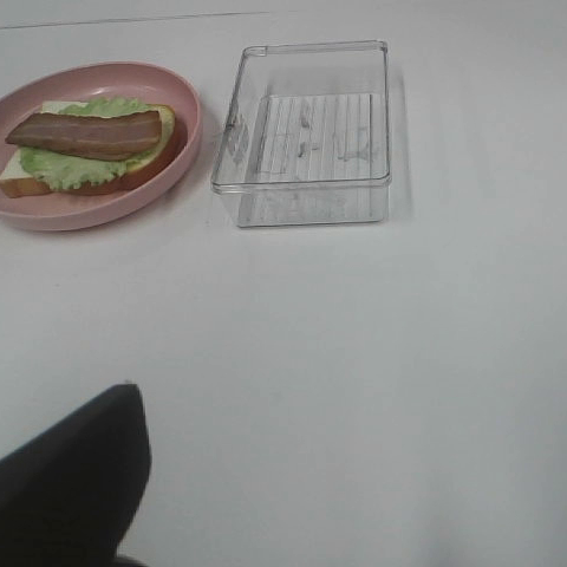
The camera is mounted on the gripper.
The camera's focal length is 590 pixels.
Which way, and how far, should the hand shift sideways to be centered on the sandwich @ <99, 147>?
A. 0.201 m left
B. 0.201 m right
A. 0.201 m left
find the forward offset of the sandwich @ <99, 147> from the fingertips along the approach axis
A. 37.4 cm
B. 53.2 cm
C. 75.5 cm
A. 37.4 cm
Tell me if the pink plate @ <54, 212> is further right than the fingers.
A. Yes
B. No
B. No
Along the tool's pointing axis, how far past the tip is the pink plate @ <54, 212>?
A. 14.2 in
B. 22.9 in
A. 14.2 in
